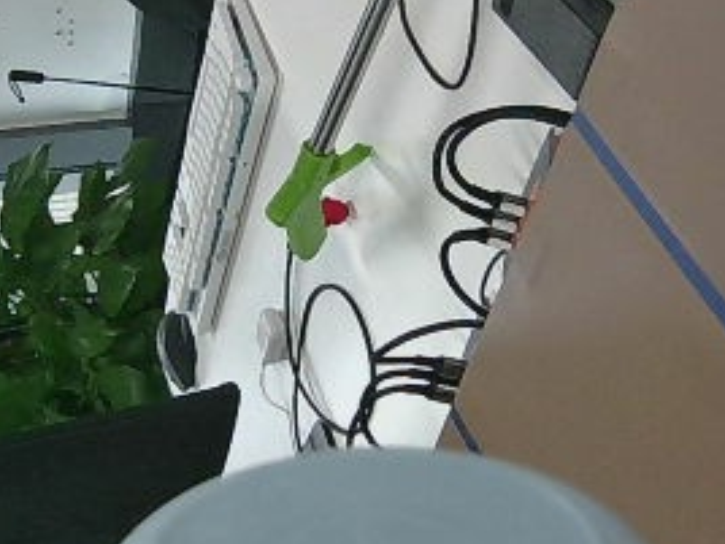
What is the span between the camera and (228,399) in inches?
39.31

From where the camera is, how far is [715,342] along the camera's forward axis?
569 millimetres

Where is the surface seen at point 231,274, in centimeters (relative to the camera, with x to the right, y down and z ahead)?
(-14.9, 0.3, 141.8)

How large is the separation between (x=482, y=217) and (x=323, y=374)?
441mm

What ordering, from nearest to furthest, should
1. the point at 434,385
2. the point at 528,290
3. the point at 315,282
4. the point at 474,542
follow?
the point at 474,542 < the point at 528,290 < the point at 434,385 < the point at 315,282

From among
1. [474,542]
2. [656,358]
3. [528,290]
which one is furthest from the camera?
[528,290]

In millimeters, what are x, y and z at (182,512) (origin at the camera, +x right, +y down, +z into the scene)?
(-20, 27, 142)

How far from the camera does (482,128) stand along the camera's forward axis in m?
0.85

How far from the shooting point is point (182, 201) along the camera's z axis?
1.50 metres

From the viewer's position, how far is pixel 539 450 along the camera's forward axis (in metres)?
0.72

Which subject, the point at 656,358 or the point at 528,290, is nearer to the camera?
the point at 656,358

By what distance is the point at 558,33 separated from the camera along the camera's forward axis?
72.4 centimetres

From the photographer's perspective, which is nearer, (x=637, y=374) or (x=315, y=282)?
(x=637, y=374)

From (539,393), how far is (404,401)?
28.1 centimetres

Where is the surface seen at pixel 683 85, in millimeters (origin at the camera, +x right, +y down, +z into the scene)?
(141, -82, 562)

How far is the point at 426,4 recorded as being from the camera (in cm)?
91.6

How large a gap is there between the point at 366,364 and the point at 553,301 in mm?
440

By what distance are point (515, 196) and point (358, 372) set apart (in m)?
0.33

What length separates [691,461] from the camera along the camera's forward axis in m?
0.60

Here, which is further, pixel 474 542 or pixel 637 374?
pixel 637 374

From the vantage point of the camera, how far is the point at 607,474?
662 millimetres

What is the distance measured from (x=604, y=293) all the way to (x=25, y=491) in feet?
1.76
